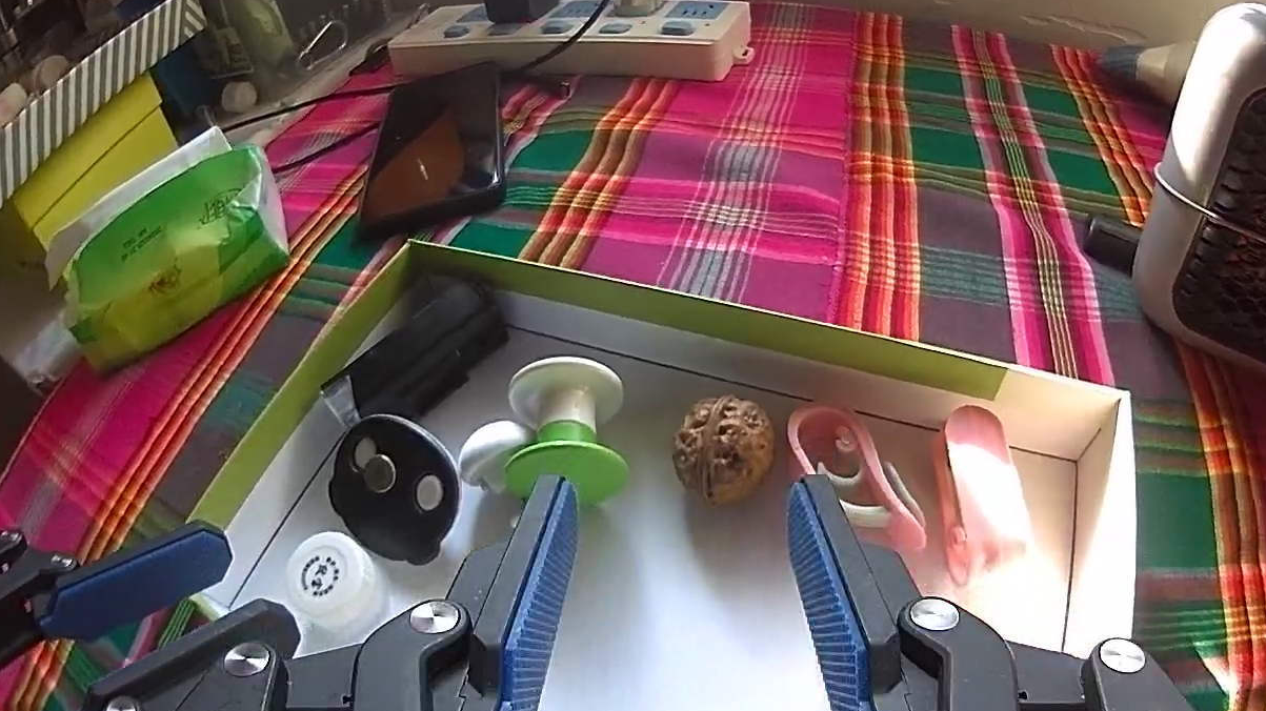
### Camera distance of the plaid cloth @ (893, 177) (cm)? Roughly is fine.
roughly 28cm

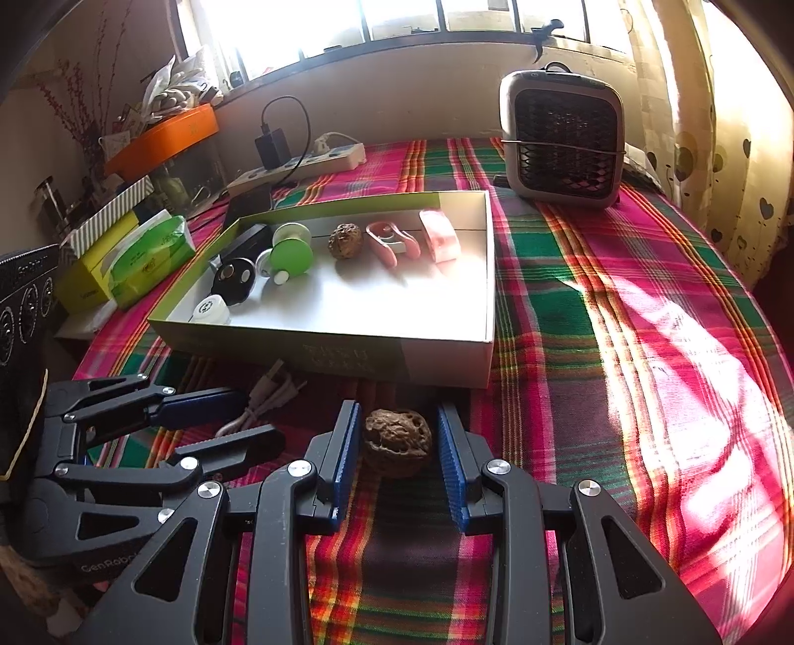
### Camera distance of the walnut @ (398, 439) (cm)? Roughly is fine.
roughly 11cm

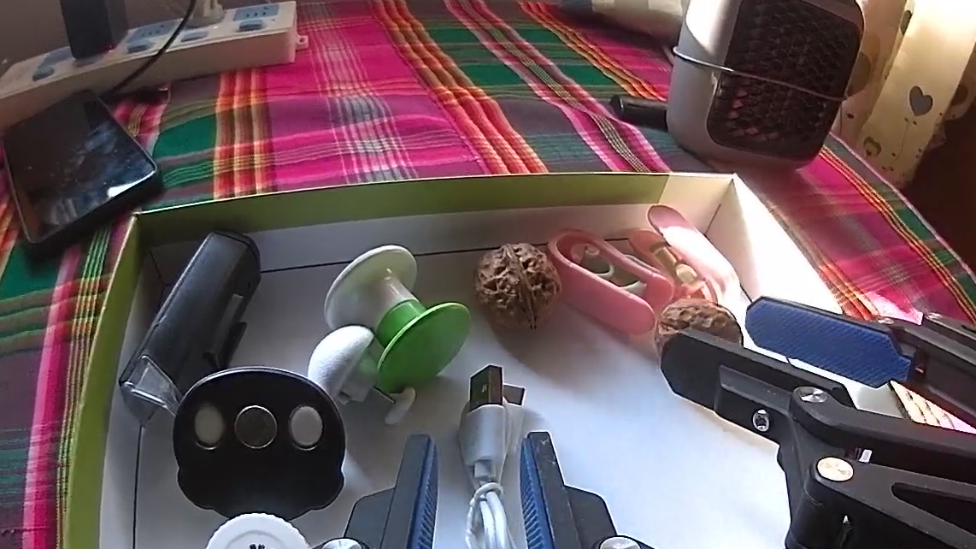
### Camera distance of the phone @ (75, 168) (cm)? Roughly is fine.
roughly 21cm

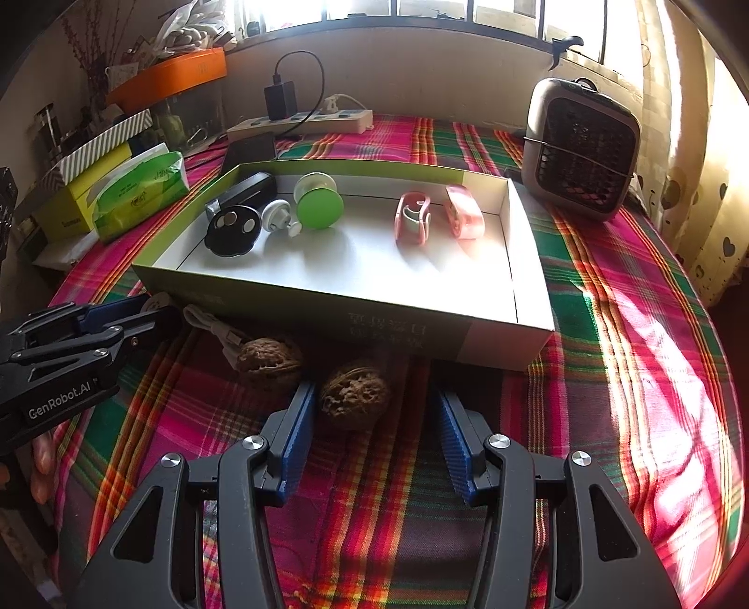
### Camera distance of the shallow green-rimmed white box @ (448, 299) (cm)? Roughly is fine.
roughly 16cm

